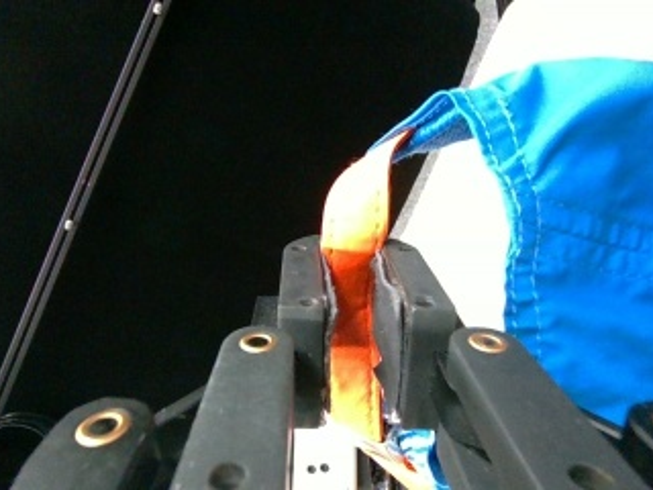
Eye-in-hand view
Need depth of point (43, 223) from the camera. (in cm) 99.7
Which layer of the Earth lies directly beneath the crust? The mantle
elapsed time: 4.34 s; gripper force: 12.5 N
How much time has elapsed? The elapsed time is 4.34 s.
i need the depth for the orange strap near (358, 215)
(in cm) 11.1
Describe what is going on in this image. A dark gripper is holding an orange strip of fabric between its two fingers. The strip is joined to a bright blue piece of fabric with visible stitching on the right. Behind them is a dark area on the left and a bright white area on the right.
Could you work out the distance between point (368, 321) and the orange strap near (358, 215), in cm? 2.9
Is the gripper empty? No, it is holding a strip of fabric.
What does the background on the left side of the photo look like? It is mostly very dark, almost black, with a thin metal bar running diagonally across it.
